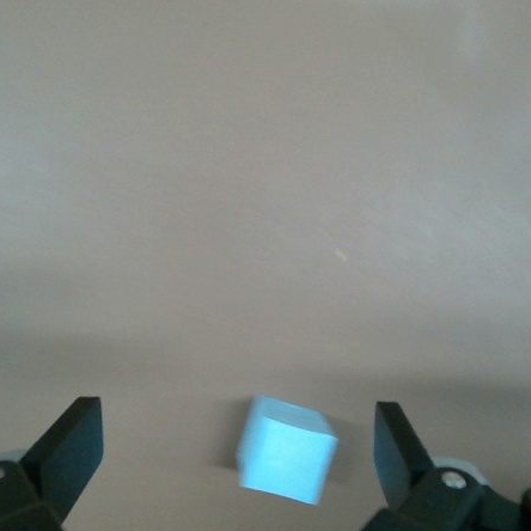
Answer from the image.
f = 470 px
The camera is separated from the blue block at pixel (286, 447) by 371 mm.
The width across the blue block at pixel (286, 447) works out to 78 mm.
